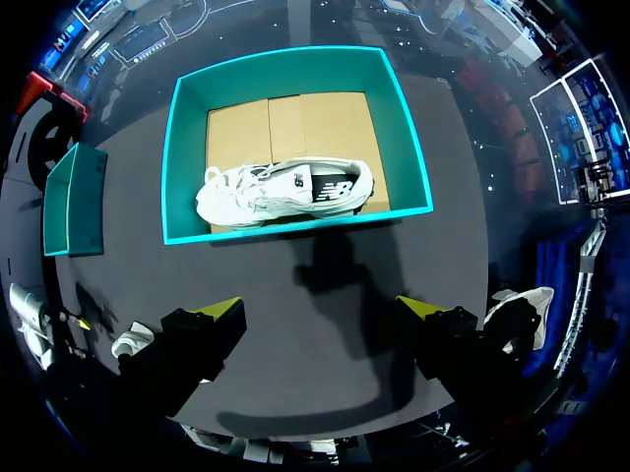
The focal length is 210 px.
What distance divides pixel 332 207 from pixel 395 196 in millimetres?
140

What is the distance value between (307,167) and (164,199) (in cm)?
21.0

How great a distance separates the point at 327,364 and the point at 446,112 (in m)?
0.664

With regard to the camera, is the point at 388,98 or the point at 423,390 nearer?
the point at 388,98

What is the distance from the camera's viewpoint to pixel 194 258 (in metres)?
0.368

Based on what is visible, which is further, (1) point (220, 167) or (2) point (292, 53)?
(1) point (220, 167)

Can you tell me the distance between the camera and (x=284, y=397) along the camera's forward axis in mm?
362

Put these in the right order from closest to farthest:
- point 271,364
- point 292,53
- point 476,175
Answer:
point 292,53 → point 271,364 → point 476,175

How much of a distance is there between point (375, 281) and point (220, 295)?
306mm

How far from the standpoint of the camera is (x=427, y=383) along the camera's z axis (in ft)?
1.235

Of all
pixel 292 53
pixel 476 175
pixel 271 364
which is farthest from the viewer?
pixel 476 175

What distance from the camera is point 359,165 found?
26.8 cm

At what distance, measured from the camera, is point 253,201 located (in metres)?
0.281

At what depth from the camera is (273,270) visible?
374mm

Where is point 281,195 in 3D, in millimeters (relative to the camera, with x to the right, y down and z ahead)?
(-52, -43, 275)

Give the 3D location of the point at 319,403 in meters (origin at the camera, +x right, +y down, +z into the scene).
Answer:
(0.000, 0.421, 0.364)

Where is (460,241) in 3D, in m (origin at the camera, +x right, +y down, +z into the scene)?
(0.317, 0.033, 0.394)

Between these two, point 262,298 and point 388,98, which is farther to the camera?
point 262,298

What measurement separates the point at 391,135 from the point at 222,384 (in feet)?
2.125

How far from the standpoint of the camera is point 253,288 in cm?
37.1

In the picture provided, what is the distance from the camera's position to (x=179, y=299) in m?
0.363

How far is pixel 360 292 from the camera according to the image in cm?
38.0

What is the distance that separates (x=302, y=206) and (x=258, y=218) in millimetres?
73
